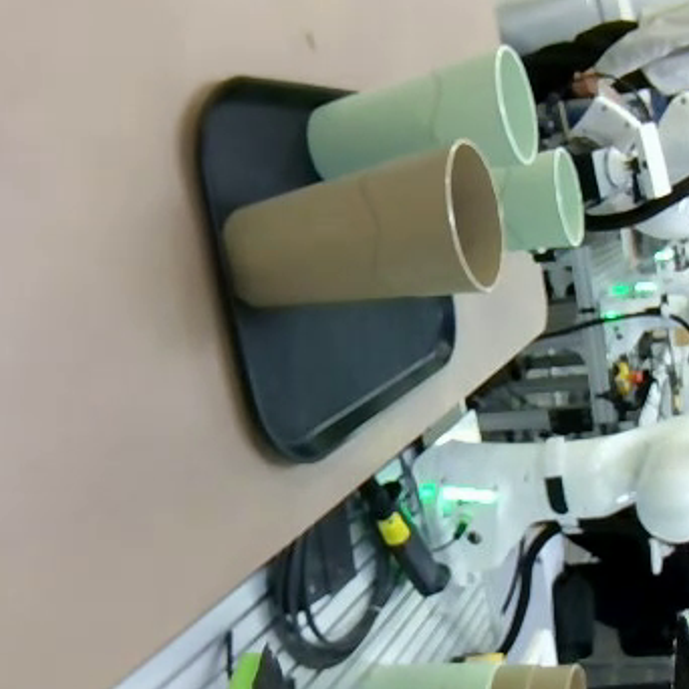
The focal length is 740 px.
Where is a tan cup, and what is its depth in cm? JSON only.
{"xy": [409, 226], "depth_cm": 37.4}
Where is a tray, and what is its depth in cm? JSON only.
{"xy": [319, 367], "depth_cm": 52.8}
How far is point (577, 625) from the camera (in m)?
2.469
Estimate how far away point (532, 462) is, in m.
0.985
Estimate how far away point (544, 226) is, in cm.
61.7
